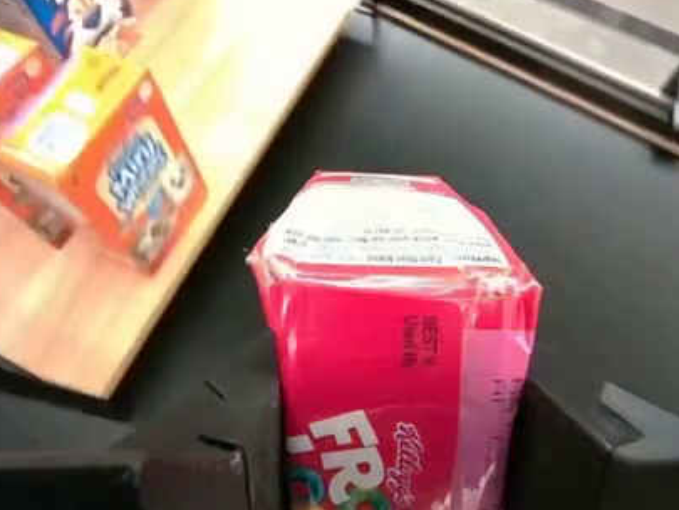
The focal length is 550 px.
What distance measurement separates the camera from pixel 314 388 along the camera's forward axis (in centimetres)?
7.9

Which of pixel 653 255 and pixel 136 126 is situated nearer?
pixel 136 126

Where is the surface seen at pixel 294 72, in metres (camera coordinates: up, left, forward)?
(0.140, 0.035, 0.418)

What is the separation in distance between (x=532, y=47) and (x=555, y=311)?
0.231 metres

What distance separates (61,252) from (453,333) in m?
0.349

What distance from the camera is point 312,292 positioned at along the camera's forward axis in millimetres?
75

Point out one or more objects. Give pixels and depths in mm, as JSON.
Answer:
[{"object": "box", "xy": [391, 363], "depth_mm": 77}]

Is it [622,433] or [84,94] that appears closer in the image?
[622,433]

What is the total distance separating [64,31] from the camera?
36.4 cm

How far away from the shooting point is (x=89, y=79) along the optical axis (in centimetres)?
27.8

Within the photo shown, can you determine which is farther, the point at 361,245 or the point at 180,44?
the point at 180,44

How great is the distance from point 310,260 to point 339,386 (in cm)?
1.9

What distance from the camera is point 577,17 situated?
1.588 meters

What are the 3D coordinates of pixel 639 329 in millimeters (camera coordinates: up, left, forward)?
(-52, -208, 372)

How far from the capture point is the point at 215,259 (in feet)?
1.314

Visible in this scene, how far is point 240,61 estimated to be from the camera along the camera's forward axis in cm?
42.4

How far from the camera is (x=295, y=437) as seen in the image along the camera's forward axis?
8.2 centimetres
